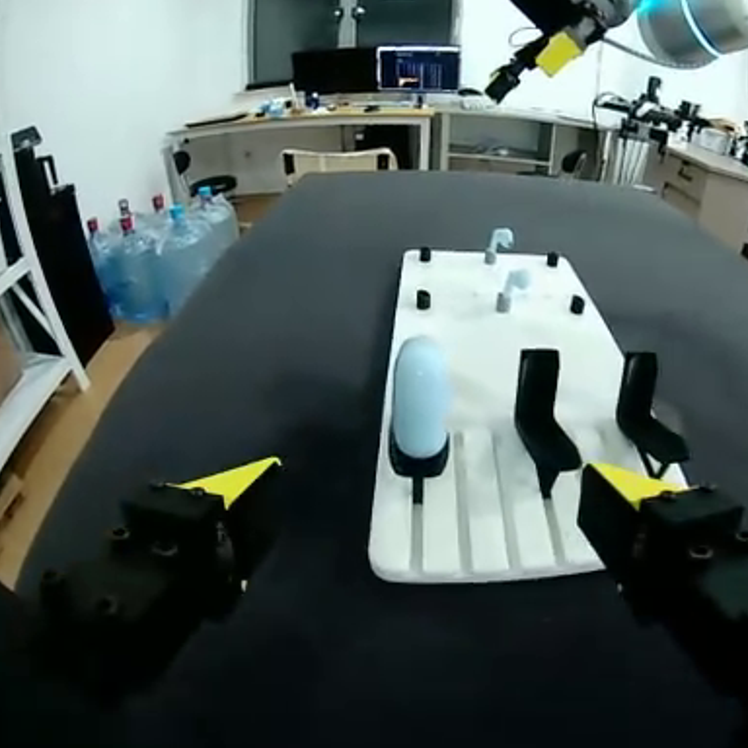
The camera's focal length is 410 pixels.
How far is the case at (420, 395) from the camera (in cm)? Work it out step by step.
Actual size ≈ 5.1 cm
Opposite edges: (416, 460), (424, 337)
Size in the image = √((424 - 416)² + (460 - 337)²) = 123 px
Distance = focal length × actual size / size in the image = 410 × 5.1 / 123 = 17.0 cm
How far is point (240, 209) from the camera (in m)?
2.628
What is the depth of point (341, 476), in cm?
18.7
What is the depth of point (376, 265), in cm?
37.7
